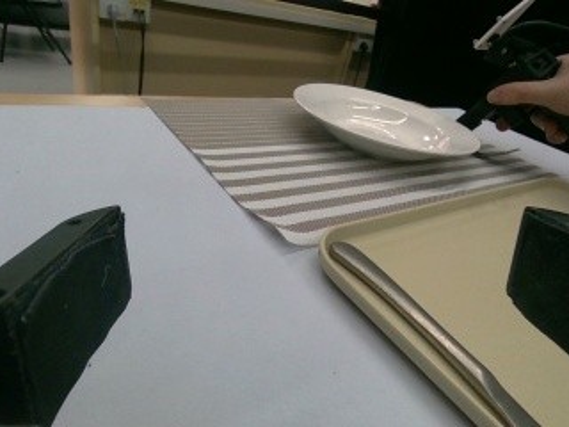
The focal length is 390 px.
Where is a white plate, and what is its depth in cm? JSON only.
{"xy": [388, 127], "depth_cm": 49.4}
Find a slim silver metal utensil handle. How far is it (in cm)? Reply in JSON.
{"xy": [347, 253], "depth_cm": 23.7}
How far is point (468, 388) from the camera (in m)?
0.172
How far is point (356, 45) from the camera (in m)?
1.964
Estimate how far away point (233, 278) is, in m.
0.211
